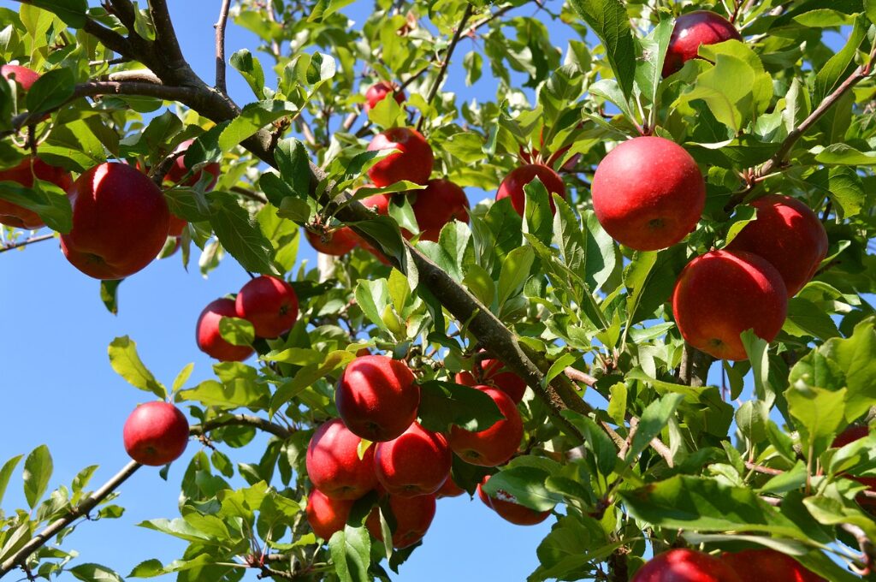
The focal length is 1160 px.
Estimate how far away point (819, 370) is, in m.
0.74
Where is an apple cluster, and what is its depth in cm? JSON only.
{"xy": [405, 450], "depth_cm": 95.0}
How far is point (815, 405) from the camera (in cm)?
70.7
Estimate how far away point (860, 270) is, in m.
1.10
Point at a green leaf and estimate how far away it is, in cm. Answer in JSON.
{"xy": [455, 406], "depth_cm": 91.5}
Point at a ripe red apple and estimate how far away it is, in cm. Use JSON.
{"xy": [728, 301], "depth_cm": 83.2}
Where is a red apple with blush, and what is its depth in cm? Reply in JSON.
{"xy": [155, 434], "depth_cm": 124.6}
